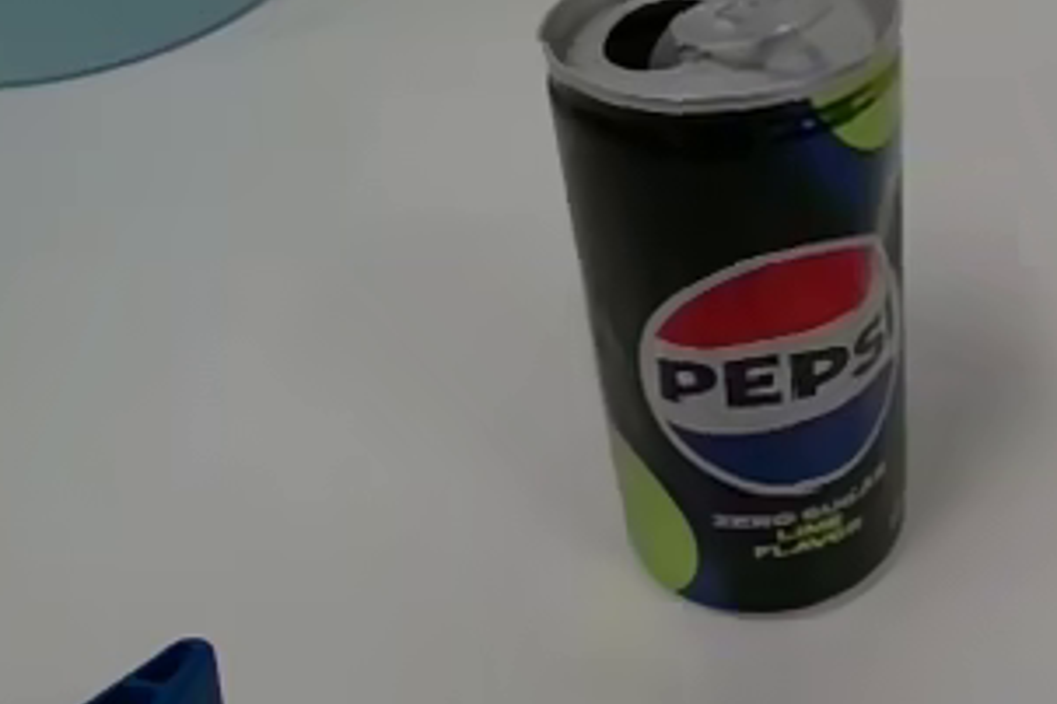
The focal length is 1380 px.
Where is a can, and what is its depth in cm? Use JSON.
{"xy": [729, 169], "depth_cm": 18.4}
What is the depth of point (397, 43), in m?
0.443
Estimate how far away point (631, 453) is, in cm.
22.6
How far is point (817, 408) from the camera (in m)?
0.210
